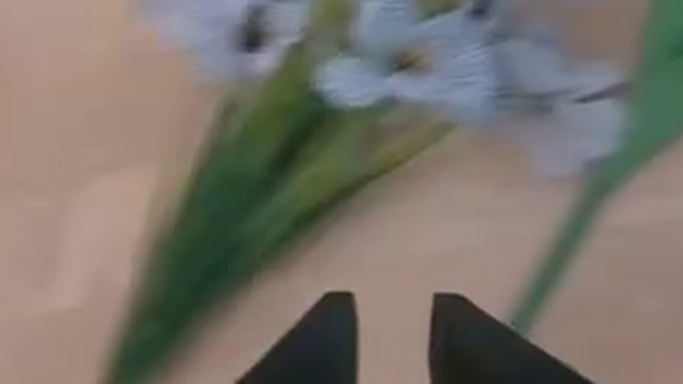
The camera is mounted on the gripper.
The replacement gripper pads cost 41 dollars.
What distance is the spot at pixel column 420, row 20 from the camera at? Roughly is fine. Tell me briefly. 214 millimetres or so.
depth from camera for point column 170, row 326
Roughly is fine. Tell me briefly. That's 268 millimetres.
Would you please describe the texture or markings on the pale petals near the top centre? Fine ridges or streaks
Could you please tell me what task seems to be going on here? Picking up artificial-looking flowers
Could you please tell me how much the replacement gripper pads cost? The replacement gripper pads cost 41 dollars.
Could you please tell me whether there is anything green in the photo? Yes, there are green stems and leaves.
